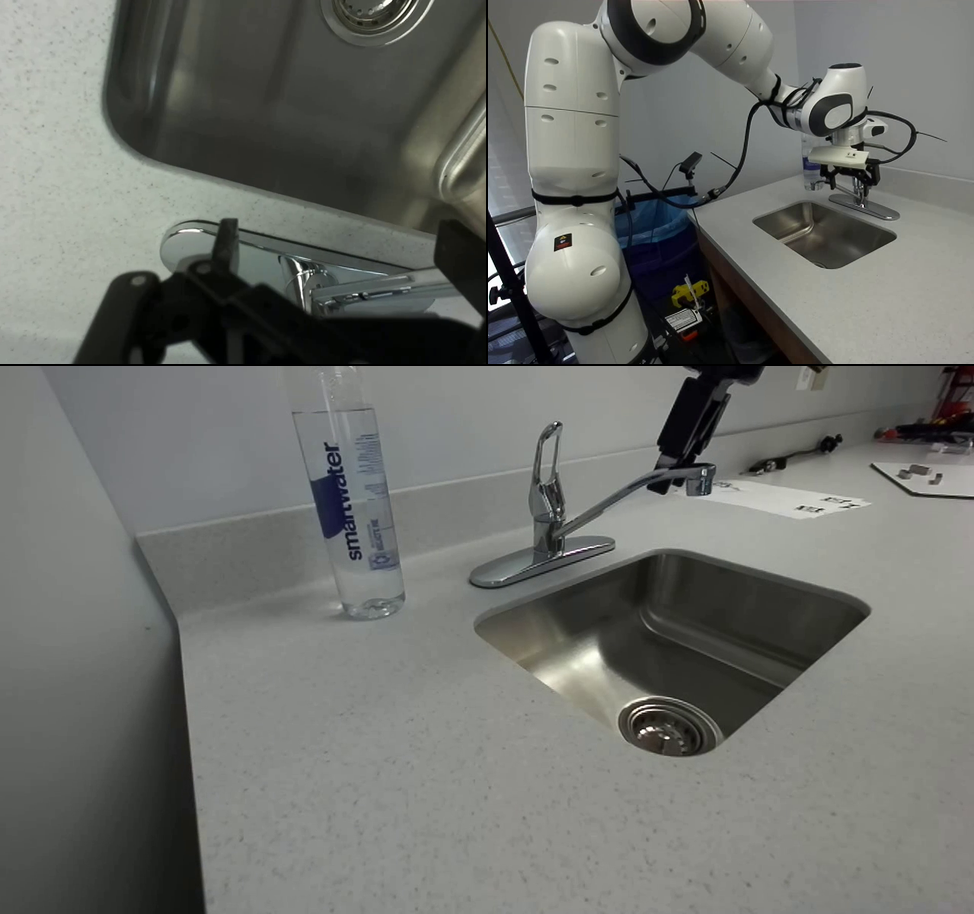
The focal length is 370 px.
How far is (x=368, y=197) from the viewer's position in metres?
0.438

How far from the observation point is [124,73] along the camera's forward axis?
316 mm

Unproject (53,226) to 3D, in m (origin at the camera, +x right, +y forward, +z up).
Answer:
(-0.142, 0.288, -0.034)

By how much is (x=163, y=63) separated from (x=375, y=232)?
252 mm

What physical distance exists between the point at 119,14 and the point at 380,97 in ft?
0.956

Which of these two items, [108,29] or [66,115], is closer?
[108,29]

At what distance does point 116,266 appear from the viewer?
31.3 cm

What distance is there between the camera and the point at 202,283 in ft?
0.356

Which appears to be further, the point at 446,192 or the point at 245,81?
the point at 446,192

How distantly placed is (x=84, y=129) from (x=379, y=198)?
332 mm

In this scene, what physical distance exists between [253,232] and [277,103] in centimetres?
16.8

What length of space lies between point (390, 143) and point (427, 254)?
15.7cm

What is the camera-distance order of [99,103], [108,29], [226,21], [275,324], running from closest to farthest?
[275,324]
[108,29]
[99,103]
[226,21]

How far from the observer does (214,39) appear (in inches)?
14.38

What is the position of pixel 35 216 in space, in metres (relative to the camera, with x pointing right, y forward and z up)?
(-0.152, 0.282, -0.026)

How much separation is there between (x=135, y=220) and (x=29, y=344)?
0.606 ft

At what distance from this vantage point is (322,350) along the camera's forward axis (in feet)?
0.240

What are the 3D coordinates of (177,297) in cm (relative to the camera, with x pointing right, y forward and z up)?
(-1.9, 11.3, -3.5)

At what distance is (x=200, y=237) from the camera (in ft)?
0.947

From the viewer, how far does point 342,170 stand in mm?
442

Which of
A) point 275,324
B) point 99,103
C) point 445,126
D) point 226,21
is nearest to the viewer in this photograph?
point 275,324

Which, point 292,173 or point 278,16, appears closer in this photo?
point 278,16

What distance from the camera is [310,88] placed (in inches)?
15.63
